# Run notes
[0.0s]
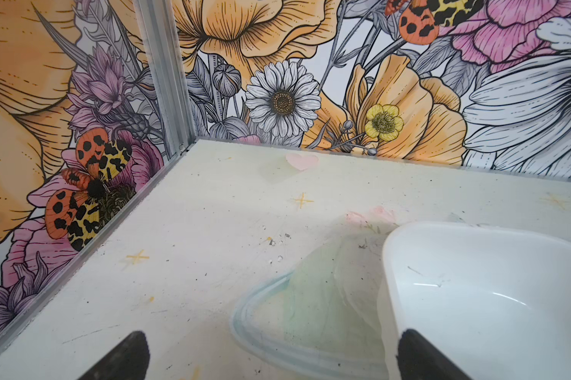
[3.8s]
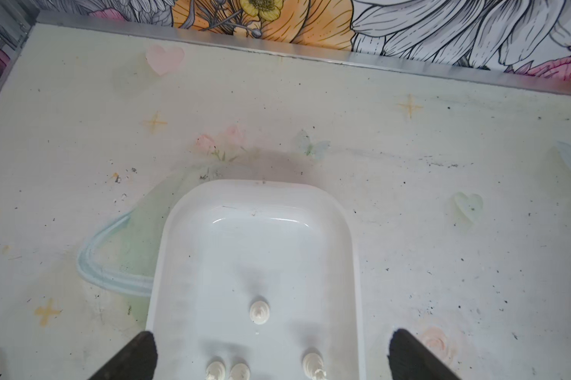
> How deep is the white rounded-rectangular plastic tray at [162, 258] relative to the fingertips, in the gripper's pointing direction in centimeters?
About 10.6 cm
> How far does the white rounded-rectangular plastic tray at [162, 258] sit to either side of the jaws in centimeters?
Left: 8.8 cm
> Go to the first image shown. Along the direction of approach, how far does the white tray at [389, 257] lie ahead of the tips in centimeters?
About 8.3 cm
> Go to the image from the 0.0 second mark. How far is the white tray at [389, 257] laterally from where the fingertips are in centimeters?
Right: 8.3 cm
